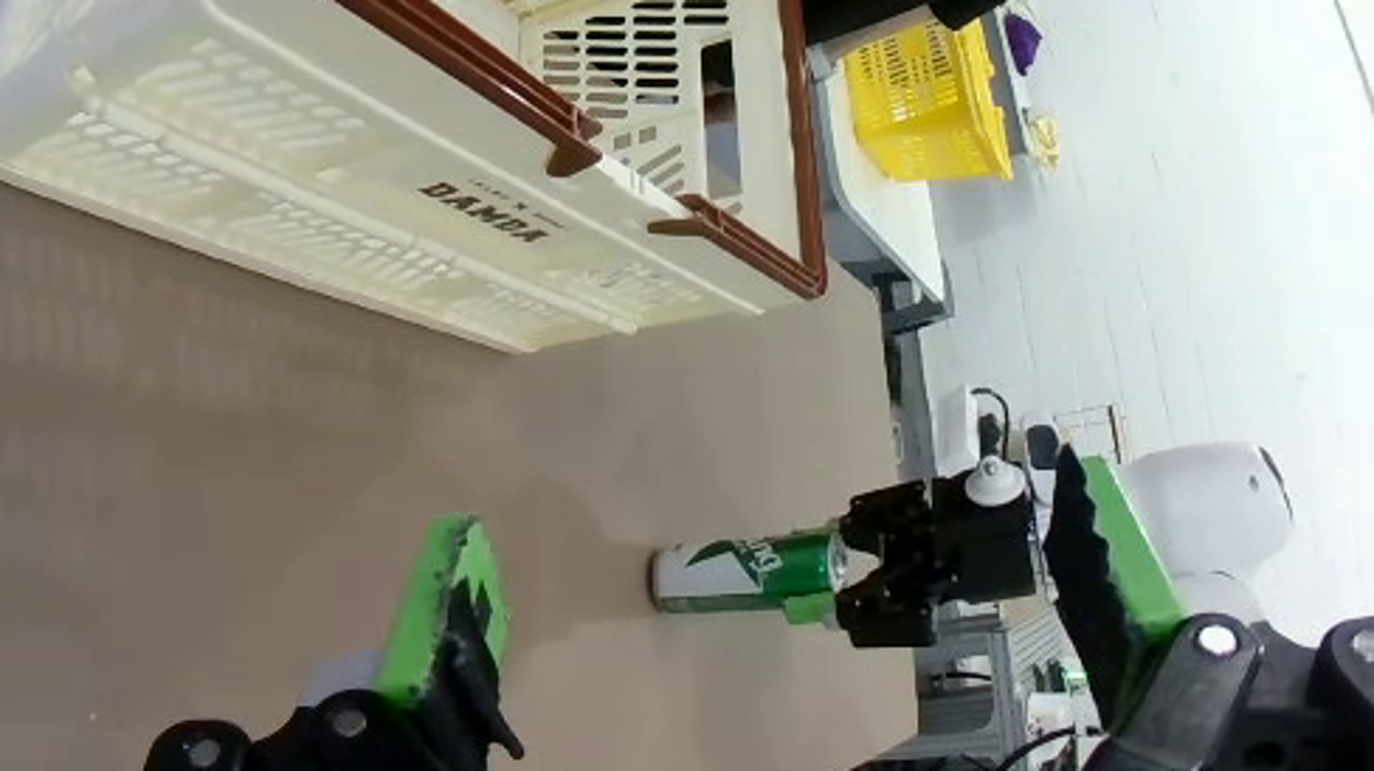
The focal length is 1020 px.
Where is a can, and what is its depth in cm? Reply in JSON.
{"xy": [733, 572], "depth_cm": 69.3}
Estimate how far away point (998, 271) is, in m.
4.784
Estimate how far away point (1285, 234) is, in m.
4.171
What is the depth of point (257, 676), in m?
0.390
